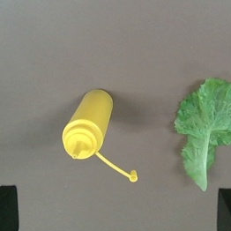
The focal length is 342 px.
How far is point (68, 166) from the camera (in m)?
0.55
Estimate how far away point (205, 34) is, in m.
0.50
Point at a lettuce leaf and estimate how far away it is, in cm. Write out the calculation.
Location: (217, 119)
Opposite edges: (180, 106), (230, 144)
Apparent size = √((230 − 180)² + (144 − 106)²) = 63 px
True size ≈ 10.1 cm
Depth = focal length × true size ÷ apparent size = 342 × 10.1 ÷ 63 = 54.8 cm
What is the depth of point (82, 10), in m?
0.49
